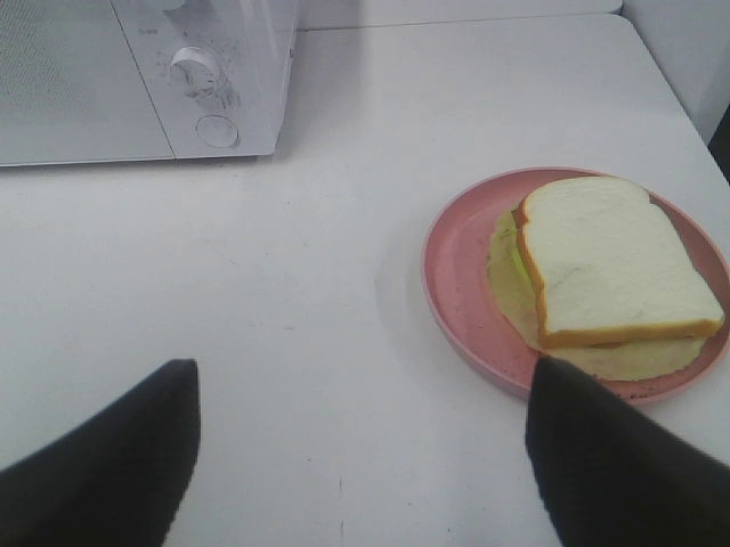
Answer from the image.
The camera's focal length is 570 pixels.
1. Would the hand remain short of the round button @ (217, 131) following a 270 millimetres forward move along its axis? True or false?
True
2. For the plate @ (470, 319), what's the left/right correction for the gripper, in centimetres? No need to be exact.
8 centimetres right
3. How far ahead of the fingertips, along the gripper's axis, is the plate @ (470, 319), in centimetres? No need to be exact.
26 centimetres
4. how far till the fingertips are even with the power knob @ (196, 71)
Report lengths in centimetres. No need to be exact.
36 centimetres
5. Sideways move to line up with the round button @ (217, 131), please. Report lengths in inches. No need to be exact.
5 inches left
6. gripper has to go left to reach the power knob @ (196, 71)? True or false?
True
